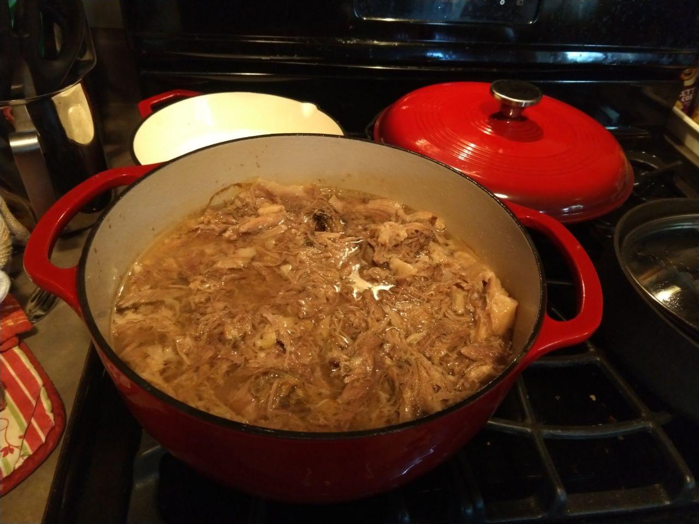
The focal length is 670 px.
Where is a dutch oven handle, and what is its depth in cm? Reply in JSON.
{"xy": [582, 284], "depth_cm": 45.0}
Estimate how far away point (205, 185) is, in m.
0.575
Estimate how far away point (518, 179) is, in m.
0.568
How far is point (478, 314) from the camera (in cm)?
51.1
